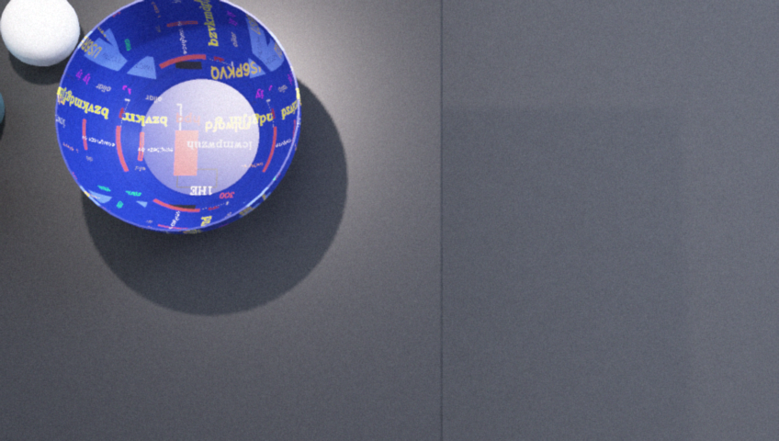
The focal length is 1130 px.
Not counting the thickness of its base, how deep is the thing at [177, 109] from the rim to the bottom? 95 mm
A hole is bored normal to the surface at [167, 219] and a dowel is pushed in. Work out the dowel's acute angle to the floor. 33°
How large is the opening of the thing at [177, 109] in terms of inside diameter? 196 mm
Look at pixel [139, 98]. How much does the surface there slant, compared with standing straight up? 48°
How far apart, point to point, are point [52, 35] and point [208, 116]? 149 mm
